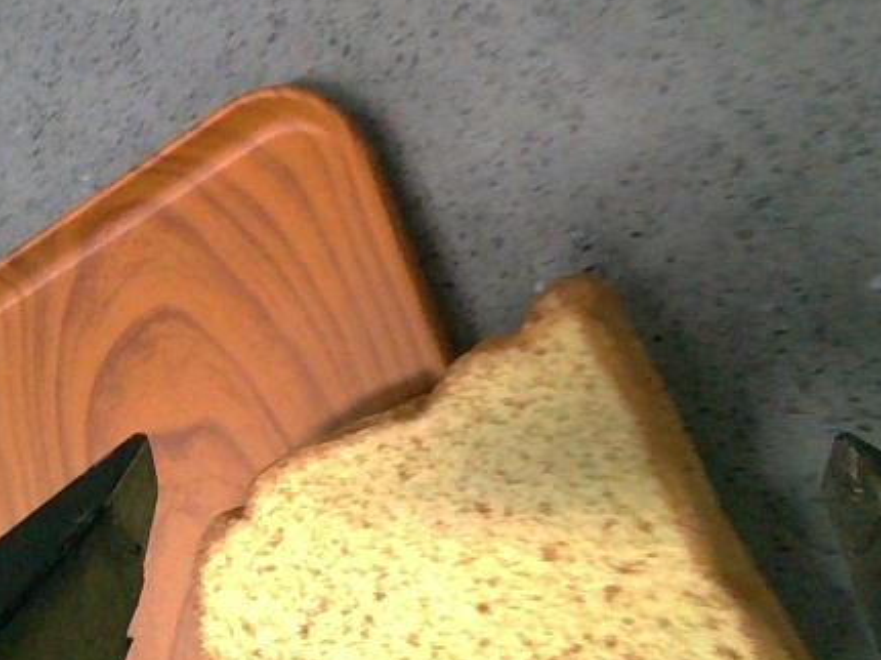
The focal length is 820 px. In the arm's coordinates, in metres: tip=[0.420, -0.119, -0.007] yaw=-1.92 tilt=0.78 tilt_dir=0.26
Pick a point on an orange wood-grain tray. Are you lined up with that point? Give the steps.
Orange wood-grain tray: at (230, 304)
Going straight down, the gripper lands at: (591, 425)
Error right in the picture ≈ -0.110 m
Error up in the picture ≈ 0.024 m
Picture right, in the arm's axes = (cos(yaw), sin(yaw)) = (cos(-1.92), sin(-1.92)) = (-0.342, -0.940)
Picture up, in the arm's axes = (-sin(yaw), cos(yaw)) = (0.940, -0.342)
Move = error right × picture right + error up × picture up = -0.110 × (-0.342, -0.940) + 0.024 × (0.940, -0.342) = (0.060, 0.095) m
Target = tip + move = (0.420, -0.119) + (0.060, 0.095) = (0.480, -0.024) m
Distance to move = √(0.060² + 0.095²) = 0.112 m
Lined up (within 0.02 m)? 0.112 ≥ 0.02, so no
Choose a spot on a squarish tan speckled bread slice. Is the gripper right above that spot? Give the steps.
Squarish tan speckled bread slice: at (502, 568)
Going straight down, the gripper lands at: (591, 425)
Error right in the picture ≈ -0.019 m
Error up in the picture ≈ -0.029 m
Picture right, in the arm's axes = (cos(yaw), sin(yaw)) = (cos(-1.92), sin(-1.92)) = (-0.342, -0.940)
Picture up, in the arm's axes = (-sin(yaw), cos(yaw)) = (0.940, -0.342)
Move = error right × picture right + error up × picture up = -0.019 × (-0.342, -0.940) + (-0.029) × (0.940, -0.342) = (-0.021, 0.028) m
Target = tip + move = (0.420, -0.119) + (-0.021, 0.028) = (0.399, -0.091) m
Distance to move = √((-0.021)² + 0.028²) = 0.035 m
Lined up (within 0.02 m)? 0.035 ≥ 0.02, so no
